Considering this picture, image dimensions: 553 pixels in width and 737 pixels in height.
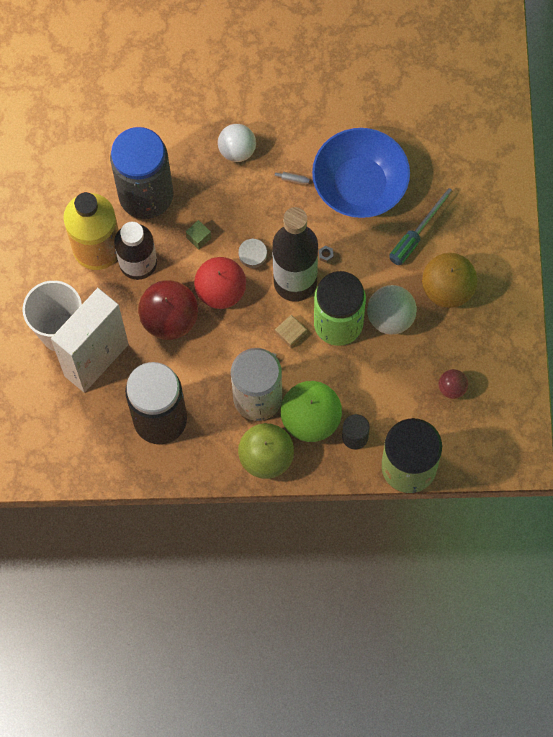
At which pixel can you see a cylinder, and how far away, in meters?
(356, 432), 2.624 meters

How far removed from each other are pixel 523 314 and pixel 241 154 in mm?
448

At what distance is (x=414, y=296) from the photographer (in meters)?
2.734

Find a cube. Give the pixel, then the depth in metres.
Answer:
[198, 234], 2.738 metres

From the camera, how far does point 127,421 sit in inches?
105.66

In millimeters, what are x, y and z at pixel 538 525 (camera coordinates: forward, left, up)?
(3277, -430, -259)

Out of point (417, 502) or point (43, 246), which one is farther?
point (417, 502)

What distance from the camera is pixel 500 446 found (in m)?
2.668

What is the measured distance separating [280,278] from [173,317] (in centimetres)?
15.2

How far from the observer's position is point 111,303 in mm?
2561

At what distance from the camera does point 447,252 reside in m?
2.701

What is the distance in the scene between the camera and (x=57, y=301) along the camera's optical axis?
268.7 cm

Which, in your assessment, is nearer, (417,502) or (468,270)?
(468,270)

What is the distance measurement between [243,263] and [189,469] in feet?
0.984

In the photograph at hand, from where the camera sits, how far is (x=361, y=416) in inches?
103.58

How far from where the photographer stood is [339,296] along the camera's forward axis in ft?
8.542

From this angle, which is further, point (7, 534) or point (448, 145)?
point (7, 534)

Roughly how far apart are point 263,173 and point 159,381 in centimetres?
40.5

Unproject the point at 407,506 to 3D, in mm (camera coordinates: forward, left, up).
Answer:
(3289, -216, -228)
